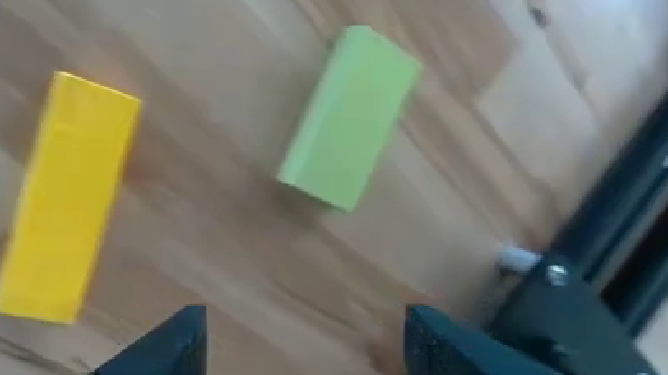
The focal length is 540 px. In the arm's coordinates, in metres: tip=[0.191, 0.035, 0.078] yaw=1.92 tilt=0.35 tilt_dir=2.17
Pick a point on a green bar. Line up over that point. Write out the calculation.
Green bar: pixel (347, 115)
Spot straight below the gripper: (205, 220)
Error right in the picture ≈ 0.051 m
Error up in the picture ≈ 0.037 m
Picture right, in the arm's axes = (cos(yaw), sin(yaw)) = (cos(1.92), sin(1.92)) = (-0.342, 0.940)
Picture up, in the arm's axes = (-sin(yaw), cos(yaw)) = (-0.940, -0.342)
Move = error right × picture right + error up × picture up = 0.051 × (-0.342, 0.940) + 0.037 × (-0.940, -0.342) = (-0.052, 0.035) m
Target = tip + move = (0.191, 0.035) + (-0.052, 0.035) = (0.139, 0.070) m
Length of the move = √((-0.052)² + 0.035²) = 0.063 m
Lined up before moving (within 0.02 m)? 0.063 ≥ 0.02, so no
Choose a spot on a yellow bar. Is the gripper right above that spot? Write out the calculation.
Yellow bar: pixel (68, 198)
Spot straight below the gripper: (205, 220)
Error right in the picture ≈ -0.046 m
Error up in the picture ≈ 0.015 m
Picture right, in the arm's axes = (cos(yaw), sin(yaw)) = (cos(1.92), sin(1.92)) = (-0.342, 0.940)
Picture up, in the arm's axes = (-sin(yaw), cos(yaw)) = (-0.940, -0.342)
Move = error right × picture right + error up × picture up = -0.046 × (-0.342, 0.940) + 0.015 × (-0.940, -0.342) = (0.002, -0.048) m
Target = tip + move = (0.191, 0.035) + (0.002, -0.048) = (0.193, -0.013) m
Length of the move = √(0.002² + (-0.048)²) = 0.048 m
Lined up (within 0.02 m)? 0.048 ≥ 0.02, so no
